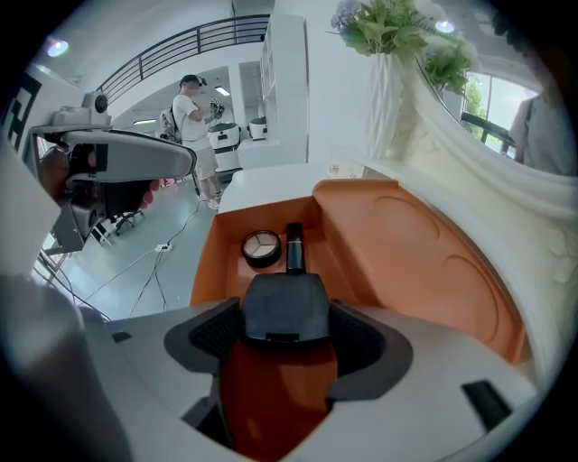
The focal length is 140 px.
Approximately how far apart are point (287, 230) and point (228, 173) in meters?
2.501

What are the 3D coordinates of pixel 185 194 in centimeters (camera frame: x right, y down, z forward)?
(-192.8, -76.2, 222.1)

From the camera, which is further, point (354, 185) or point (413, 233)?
point (354, 185)

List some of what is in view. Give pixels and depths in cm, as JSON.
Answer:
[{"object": "round compact", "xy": [260, 248], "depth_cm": 15.9}, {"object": "black tube", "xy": [294, 248], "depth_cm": 14.4}, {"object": "lid", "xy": [406, 261], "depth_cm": 8.2}]

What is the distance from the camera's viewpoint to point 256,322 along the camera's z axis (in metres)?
0.095

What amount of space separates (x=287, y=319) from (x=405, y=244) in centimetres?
11.6

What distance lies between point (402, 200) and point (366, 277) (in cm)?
13.6

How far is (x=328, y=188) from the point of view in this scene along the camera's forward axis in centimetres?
15.6

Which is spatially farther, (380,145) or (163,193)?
(163,193)

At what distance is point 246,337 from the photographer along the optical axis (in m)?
0.088

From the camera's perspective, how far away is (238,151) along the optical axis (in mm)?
1002

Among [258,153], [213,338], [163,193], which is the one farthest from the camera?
[163,193]

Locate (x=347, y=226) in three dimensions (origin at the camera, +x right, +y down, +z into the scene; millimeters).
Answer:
(54, -7, 113)

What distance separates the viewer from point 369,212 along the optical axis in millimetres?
127

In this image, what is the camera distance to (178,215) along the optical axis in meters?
1.724

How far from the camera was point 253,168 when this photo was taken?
1.125 metres

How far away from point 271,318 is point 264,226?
0.369ft

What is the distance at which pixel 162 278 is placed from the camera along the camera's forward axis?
99.2 cm
